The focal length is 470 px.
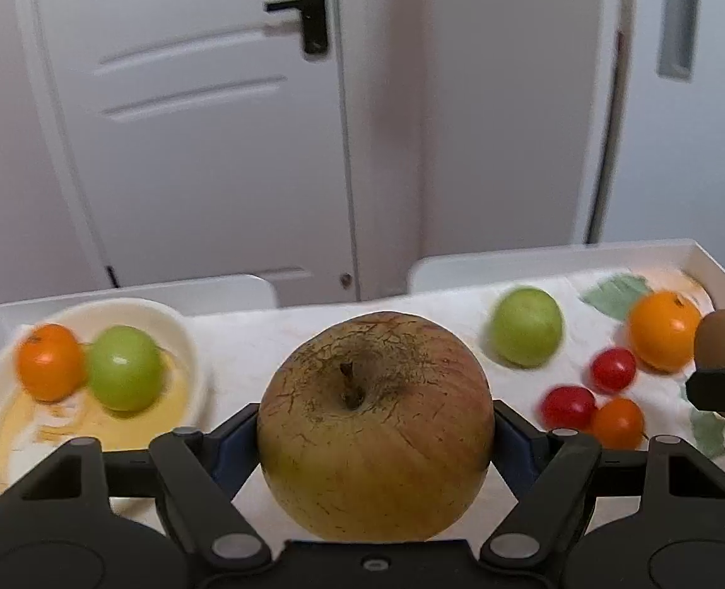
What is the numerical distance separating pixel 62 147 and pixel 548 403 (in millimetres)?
1304

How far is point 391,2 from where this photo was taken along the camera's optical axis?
0.946 metres

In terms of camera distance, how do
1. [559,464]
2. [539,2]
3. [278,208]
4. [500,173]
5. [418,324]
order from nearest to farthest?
1. [559,464]
2. [418,324]
3. [539,2]
4. [500,173]
5. [278,208]

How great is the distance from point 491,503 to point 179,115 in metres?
1.138

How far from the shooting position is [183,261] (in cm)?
132.2

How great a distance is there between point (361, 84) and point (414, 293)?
868 mm

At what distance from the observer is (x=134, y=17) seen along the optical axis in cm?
89.6

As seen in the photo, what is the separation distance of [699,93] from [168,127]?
3.697ft

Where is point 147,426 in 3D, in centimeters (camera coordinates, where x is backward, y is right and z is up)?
(-27.3, -13.8, -8.4)

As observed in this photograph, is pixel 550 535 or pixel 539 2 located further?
pixel 539 2

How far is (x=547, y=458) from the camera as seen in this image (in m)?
0.099

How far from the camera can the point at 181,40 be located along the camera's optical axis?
3.118ft

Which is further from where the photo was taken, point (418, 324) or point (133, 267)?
point (133, 267)

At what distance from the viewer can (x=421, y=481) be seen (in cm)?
10.5

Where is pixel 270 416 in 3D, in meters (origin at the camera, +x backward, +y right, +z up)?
(-0.123, -0.025, -0.033)

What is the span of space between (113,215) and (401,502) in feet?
4.390

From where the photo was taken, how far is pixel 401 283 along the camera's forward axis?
145.3cm

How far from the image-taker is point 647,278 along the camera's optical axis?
357mm

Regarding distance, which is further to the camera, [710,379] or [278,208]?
[278,208]

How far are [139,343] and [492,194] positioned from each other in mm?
545

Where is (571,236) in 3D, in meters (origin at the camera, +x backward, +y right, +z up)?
(-0.440, 0.209, 0.059)

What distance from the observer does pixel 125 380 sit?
26.1cm

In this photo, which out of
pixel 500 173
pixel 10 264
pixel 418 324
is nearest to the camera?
pixel 418 324
